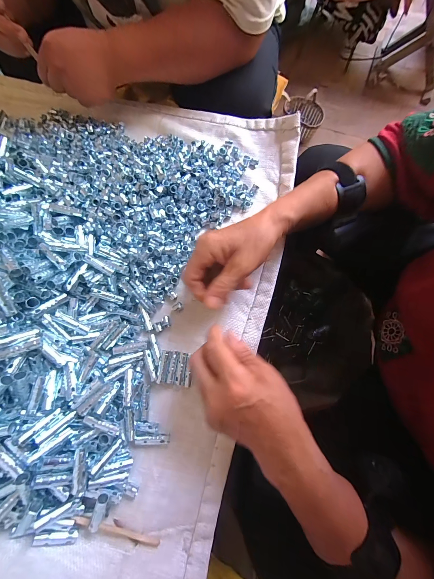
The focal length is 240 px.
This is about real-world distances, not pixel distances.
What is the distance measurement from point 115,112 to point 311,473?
22.83 inches

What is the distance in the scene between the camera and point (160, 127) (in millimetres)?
407

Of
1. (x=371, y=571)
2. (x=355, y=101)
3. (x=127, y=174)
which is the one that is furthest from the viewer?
(x=355, y=101)

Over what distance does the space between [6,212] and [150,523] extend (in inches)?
15.22

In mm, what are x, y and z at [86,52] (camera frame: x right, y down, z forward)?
(-176, -321, 324)

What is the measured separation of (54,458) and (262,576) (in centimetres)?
26.5

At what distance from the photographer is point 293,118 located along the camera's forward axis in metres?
0.354

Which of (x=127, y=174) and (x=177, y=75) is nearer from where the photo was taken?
(x=127, y=174)

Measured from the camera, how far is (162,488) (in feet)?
0.876

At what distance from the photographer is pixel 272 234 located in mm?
253

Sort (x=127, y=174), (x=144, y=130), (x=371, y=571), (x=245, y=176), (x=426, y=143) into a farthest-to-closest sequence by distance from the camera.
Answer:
(x=144, y=130) > (x=245, y=176) > (x=127, y=174) > (x=426, y=143) > (x=371, y=571)

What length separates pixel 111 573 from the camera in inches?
9.26

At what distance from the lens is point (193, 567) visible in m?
0.244

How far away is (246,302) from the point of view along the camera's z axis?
31.8 centimetres

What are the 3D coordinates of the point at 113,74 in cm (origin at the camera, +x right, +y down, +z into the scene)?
(-15.4, -32.0, 35.6)

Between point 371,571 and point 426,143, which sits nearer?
point 371,571

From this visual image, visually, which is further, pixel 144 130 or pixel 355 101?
pixel 355 101

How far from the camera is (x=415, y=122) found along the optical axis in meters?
0.264

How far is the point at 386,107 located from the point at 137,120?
1217 mm

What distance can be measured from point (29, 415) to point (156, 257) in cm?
21.7

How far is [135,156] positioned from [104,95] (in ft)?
0.385

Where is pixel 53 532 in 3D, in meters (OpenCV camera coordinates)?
(-0.163, 0.243, 0.240)

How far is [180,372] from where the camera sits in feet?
0.949
